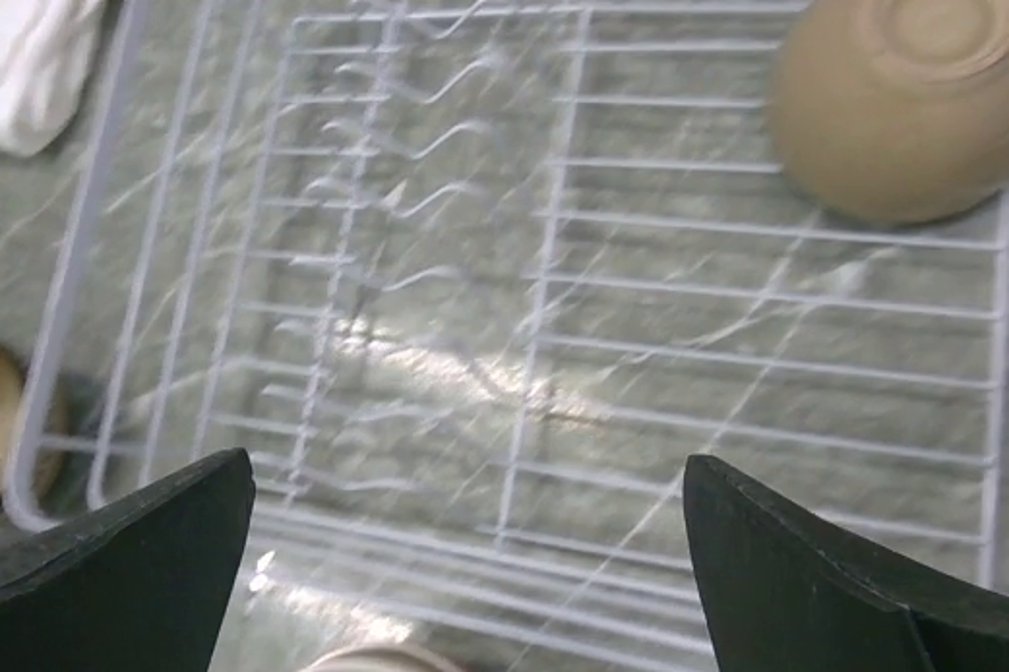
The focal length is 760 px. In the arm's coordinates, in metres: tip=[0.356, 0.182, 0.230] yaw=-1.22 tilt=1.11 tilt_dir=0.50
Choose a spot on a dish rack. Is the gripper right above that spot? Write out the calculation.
Dish rack: at (463, 231)
Spot straight below the gripper: (618, 511)
Gap right in the image ≈ -0.075 m
Gap up in the image ≈ 0.146 m
Image right, in the arm's axes = (cos(yaw), sin(yaw)) = (cos(-1.22), sin(-1.22)) = (0.344, -0.939)
Image up, in the arm's axes = (-sin(yaw), cos(yaw)) = (0.939, 0.344)
Move = gap right · image right + gap up · image up = -0.075 · (0.344, -0.939) + 0.146 · (0.939, 0.344) = (0.111, 0.121) m
Goal = tip + move = (0.356, 0.182) + (0.111, 0.121) = (0.467, 0.303) m
Length of the move = √(0.111² + 0.121²) = 0.164 m
Lined up (within 0.02 m)? 0.164 ≥ 0.02, so no
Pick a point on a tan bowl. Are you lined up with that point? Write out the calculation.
Tan bowl: at (911, 99)
Spot straight below the gripper: (618, 511)
Gap right in the image ≈ 0.124 m
Gap up in the image ≈ 0.146 m
Image right, in the arm's axes = (cos(yaw), sin(yaw)) = (cos(-1.22), sin(-1.22)) = (0.344, -0.939)
Image up, in the arm's axes = (-sin(yaw), cos(yaw)) = (0.939, 0.344)
Move = gap right · image right + gap up · image up = 0.124 · (0.344, -0.939) + 0.146 · (0.939, 0.344) = (0.180, -0.066) m
Goal = tip + move = (0.356, 0.182) + (0.180, -0.066) = (0.536, 0.116) m
Length of the move = √(0.180² + (-0.066)²) = 0.192 m
Lined up (within 0.02 m)? 0.192 ≥ 0.02, so no
